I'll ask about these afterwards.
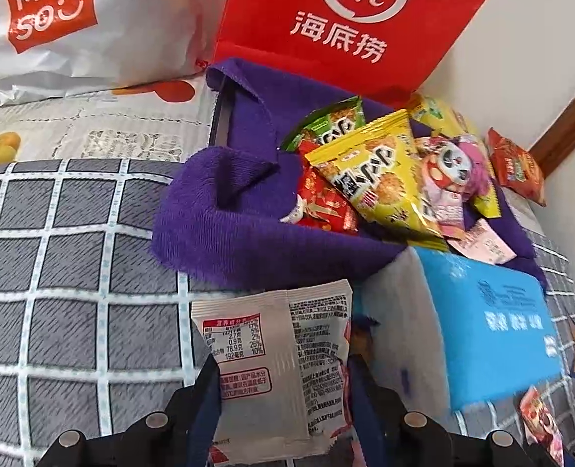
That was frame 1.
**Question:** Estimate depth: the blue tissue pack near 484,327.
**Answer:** 12.8 cm

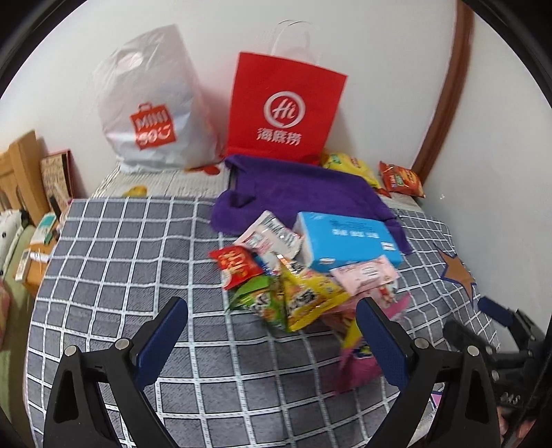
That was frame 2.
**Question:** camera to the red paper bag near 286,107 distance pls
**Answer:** 38.4 cm

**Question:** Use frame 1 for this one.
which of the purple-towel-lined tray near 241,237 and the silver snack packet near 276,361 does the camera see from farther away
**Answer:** The purple-towel-lined tray

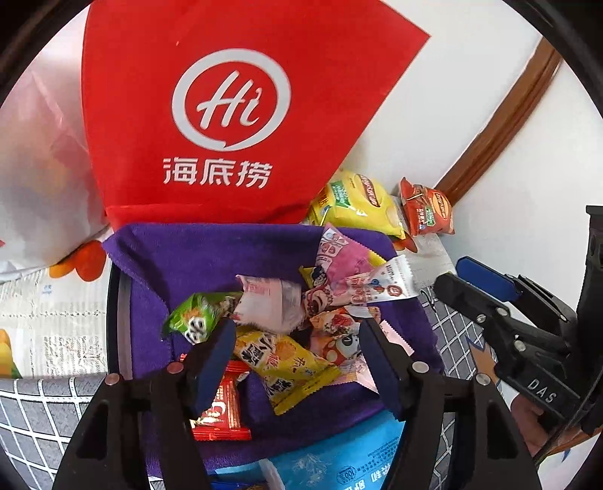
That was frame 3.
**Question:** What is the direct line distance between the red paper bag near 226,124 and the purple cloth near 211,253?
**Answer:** 12.7 cm

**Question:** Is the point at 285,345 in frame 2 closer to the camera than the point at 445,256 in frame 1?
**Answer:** Nope

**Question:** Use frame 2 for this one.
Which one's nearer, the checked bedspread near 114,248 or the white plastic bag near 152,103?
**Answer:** The checked bedspread

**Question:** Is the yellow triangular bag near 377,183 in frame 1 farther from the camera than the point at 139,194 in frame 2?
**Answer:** Nope

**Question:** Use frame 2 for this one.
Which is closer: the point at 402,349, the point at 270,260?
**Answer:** The point at 402,349

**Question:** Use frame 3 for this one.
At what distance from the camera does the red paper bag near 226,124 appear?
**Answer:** 14.3 cm

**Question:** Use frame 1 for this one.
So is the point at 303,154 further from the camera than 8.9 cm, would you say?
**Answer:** Yep

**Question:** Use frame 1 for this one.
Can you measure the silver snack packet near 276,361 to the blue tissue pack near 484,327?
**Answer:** 11.1 cm

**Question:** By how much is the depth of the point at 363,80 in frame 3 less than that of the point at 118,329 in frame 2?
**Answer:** 4.7 cm

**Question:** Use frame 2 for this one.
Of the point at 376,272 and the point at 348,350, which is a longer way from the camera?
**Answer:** The point at 376,272

